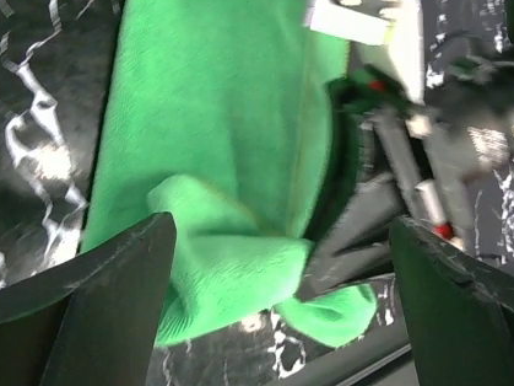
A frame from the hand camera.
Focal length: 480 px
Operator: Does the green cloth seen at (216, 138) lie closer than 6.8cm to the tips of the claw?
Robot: no
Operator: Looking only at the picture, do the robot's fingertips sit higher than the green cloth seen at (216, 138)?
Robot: no
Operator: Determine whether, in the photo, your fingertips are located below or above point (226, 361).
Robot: above
